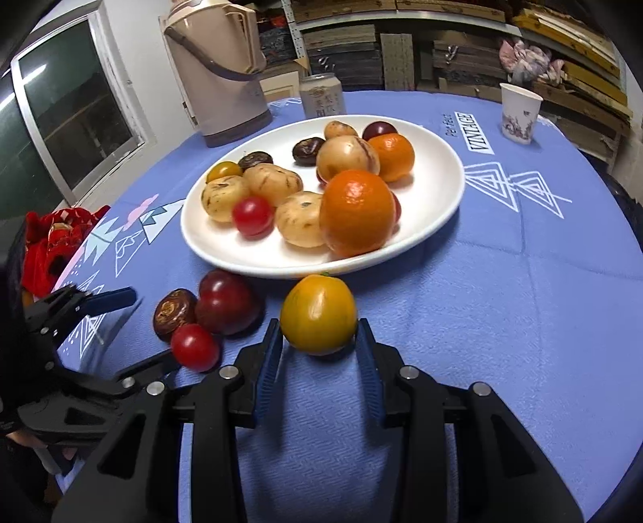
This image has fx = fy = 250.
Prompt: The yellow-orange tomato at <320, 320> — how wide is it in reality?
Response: Approximately 0.036 metres.

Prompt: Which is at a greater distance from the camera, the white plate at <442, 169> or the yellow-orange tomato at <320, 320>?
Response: I'd go with the white plate.

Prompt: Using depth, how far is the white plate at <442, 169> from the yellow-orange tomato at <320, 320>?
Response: Approximately 0.173 metres.

